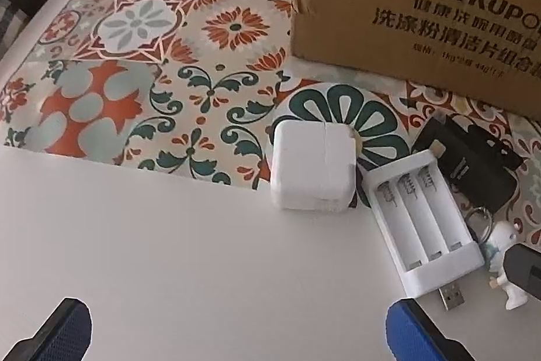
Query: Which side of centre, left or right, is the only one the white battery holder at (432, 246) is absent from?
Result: left
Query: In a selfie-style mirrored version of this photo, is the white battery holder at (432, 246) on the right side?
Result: no
